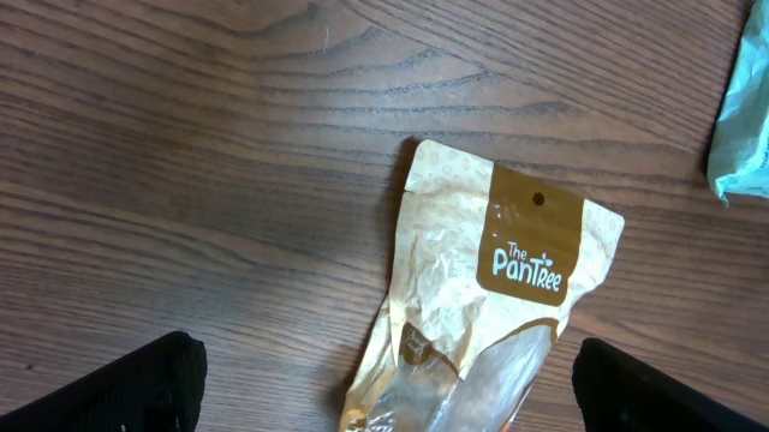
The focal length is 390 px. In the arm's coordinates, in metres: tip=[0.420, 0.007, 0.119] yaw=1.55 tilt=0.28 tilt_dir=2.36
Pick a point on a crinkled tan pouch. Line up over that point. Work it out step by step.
Crinkled tan pouch: at (506, 244)
Where the gripper would land: (338, 221)
Offset right in the picture ≈ 0.083 m
Offset up in the picture ≈ -0.006 m
Picture right, in the arm's axes = (cos(yaw), sin(yaw)) = (cos(1.55), sin(1.55)) = (0.021, 1.000)
Picture up, in the arm's axes = (-sin(yaw), cos(yaw)) = (-1.000, 0.021)
Move = offset right * picture right + offset up * picture up = 0.083 * (0.021, 1.000) + (-0.006) * (-1.000, 0.021) = (0.008, 0.083) m
Goal = tip + move = (0.420, 0.007) + (0.008, 0.083) = (0.428, 0.090) m
Length of the move = sqrt(0.008^2 + 0.083^2) = 0.083 m
Lined up to begin with (within 0.02 m)? 0.083 >= 0.02, so no
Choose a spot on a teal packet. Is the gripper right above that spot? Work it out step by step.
Teal packet: at (738, 161)
Where the gripper would land: (338, 221)
Offset right in the picture ≈ 0.241 m
Offset up in the picture ≈ 0.033 m
Picture right, in the arm's axes = (cos(yaw), sin(yaw)) = (cos(1.55), sin(1.55)) = (0.021, 1.000)
Picture up, in the arm's axes = (-sin(yaw), cos(yaw)) = (-1.000, 0.021)
Move = offset right * picture right + offset up * picture up = 0.241 * (0.021, 1.000) + 0.033 * (-1.000, 0.021) = (-0.028, 0.242) m
Goal = tip + move = (0.420, 0.007) + (-0.028, 0.242) = (0.392, 0.249) m
Length of the move = sqrt((-0.028)^2 + 0.242^2) = 0.244 m
Lined up (within 0.02 m)? 0.244 >= 0.02, so no
